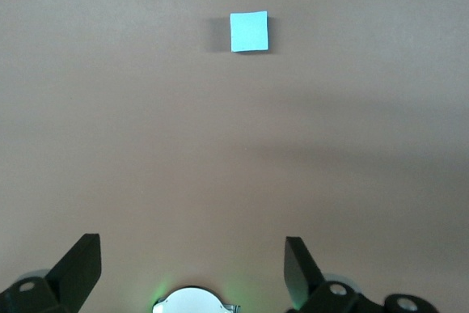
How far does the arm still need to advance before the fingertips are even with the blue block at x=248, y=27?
352 millimetres
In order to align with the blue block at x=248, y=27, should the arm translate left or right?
Right
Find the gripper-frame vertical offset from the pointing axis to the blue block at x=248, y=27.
205 millimetres up
